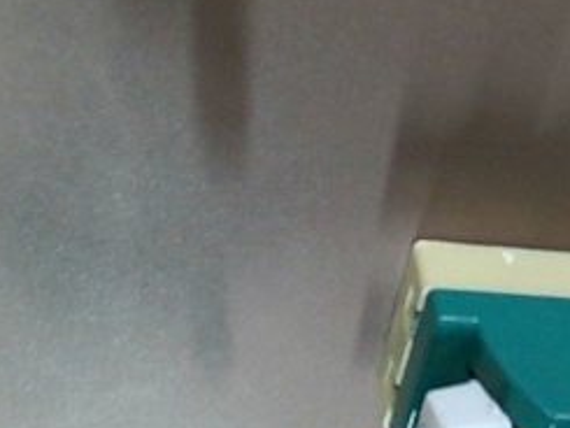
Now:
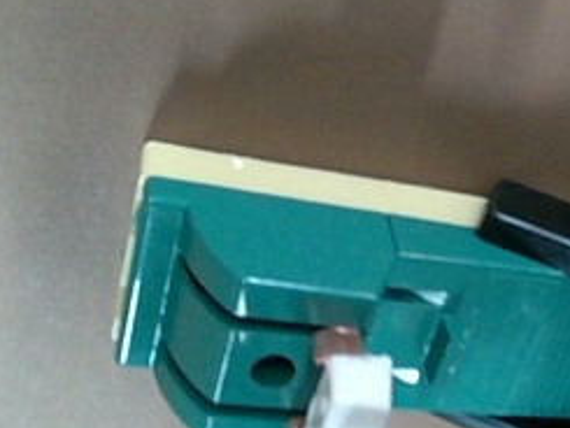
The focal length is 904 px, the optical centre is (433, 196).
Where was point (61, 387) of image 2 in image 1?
out of view
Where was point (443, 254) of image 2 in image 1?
out of view
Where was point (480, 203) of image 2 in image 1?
out of view
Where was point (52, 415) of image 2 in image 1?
out of view
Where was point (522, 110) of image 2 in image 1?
out of view
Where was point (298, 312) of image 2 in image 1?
out of view
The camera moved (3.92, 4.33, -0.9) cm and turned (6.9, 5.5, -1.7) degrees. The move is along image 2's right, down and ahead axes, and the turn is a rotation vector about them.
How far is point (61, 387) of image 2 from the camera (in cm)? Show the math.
In image 1: out of view, so can't triangulate
Depth by eye ~ 22.1 cm
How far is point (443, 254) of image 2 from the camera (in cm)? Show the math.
In image 1: out of view, so can't triangulate
Depth by eye ~ 19.1 cm
